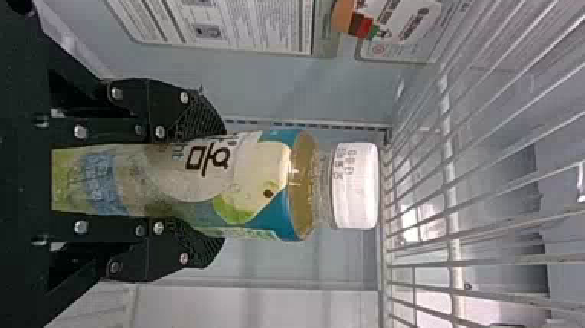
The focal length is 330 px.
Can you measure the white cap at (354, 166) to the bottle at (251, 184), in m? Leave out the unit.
0.042
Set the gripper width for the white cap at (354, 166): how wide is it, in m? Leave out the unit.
0.020
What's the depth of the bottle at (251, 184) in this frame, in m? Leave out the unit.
0.134
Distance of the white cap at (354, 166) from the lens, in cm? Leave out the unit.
13.6
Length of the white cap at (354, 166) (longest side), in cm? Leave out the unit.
3.6
